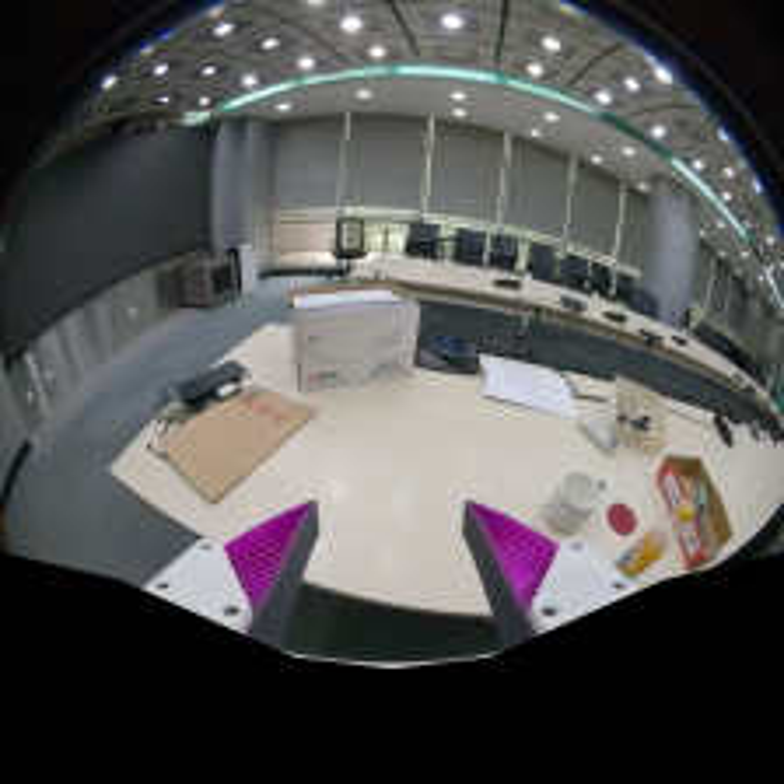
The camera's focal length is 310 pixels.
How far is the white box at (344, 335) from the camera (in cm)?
78.6
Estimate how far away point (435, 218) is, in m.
4.591
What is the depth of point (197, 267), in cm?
307.2
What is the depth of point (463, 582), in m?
0.399
